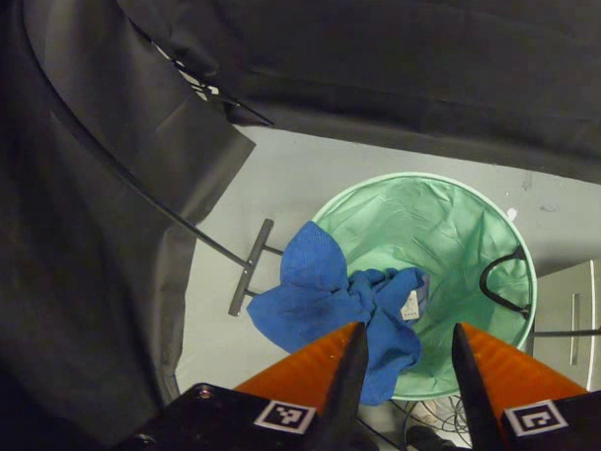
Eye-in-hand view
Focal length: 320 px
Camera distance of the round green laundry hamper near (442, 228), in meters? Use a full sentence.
Measured from the camera, the round green laundry hamper near (442, 228) is 0.555 m away.
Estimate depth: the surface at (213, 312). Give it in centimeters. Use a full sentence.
The camera is separated from the surface at (213, 312) by 83.5 cm.
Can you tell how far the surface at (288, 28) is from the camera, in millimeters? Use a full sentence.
The surface at (288, 28) has a depth from the camera of 599 mm.
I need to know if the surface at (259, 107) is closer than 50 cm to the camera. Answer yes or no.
no
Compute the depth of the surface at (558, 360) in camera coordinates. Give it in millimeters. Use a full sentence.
The distance between the lens and the surface at (558, 360) is 478 mm.
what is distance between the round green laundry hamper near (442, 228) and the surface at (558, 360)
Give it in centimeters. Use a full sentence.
The real-world distance between the round green laundry hamper near (442, 228) and the surface at (558, 360) is approximately 46.3 cm.
